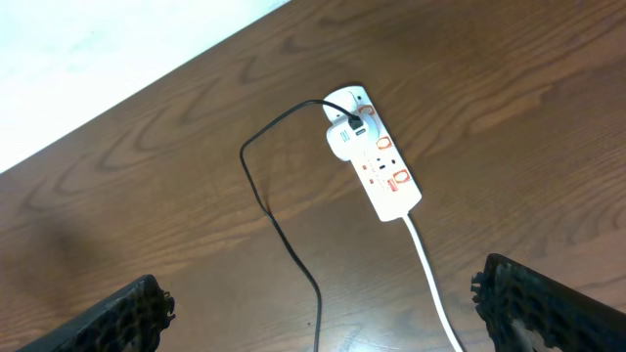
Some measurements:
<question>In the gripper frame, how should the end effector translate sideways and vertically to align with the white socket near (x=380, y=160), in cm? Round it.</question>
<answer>Right 10 cm and down 10 cm.</answer>
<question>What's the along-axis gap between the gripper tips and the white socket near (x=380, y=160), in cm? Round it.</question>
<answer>About 35 cm.</answer>
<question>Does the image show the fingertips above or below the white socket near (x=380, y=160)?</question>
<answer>Below.</answer>
